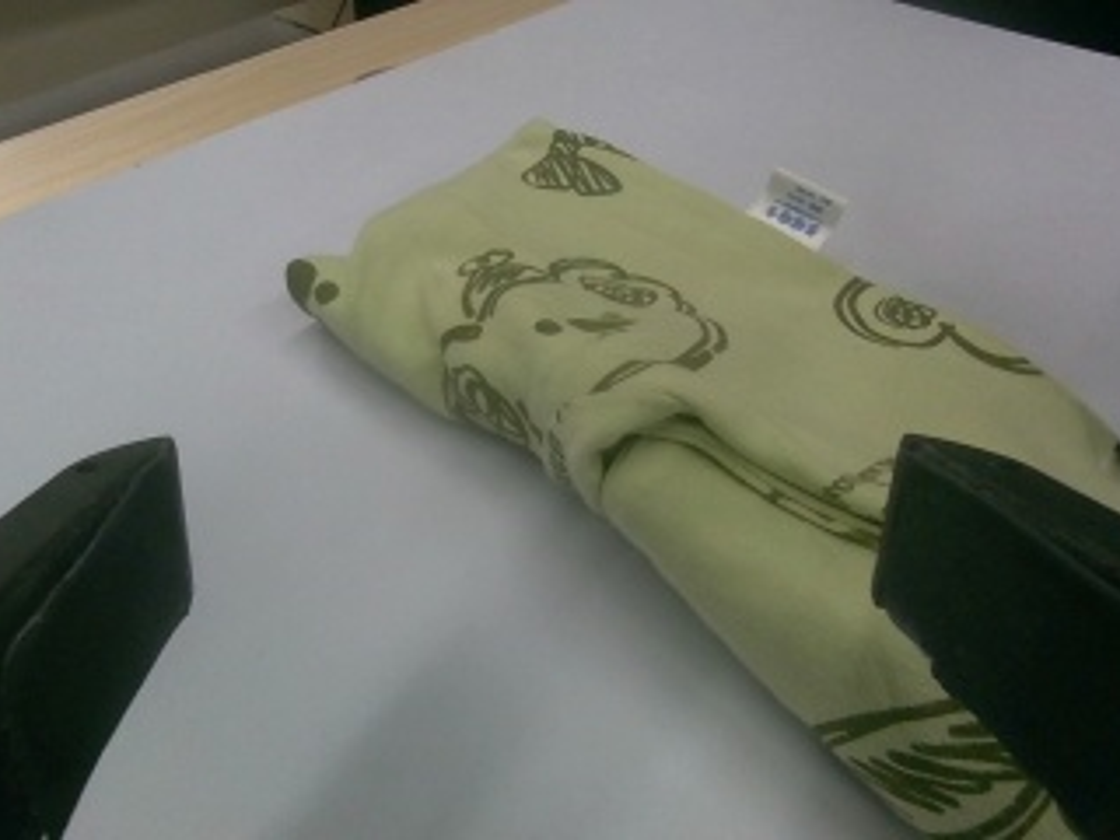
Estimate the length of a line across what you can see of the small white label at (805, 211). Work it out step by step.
True size ~ 2.3 cm
Opposite edges: (769, 194), (835, 226)
Size in pixels = sqrt((835 - 769)**2 + (226 - 194)**2) = 73 px
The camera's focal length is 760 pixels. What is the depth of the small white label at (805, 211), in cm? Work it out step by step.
Depth = focal length * true size / size in pixels = 760 * 2.3 / 73 = 23.9 cm
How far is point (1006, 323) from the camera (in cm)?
23.7
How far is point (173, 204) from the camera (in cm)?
27.3
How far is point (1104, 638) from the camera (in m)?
0.063
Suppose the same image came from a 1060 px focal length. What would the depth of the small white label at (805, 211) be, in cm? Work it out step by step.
Depth = focal length * true size / size in pixels = 1060 * 2.3 / 73 = 33.4 cm
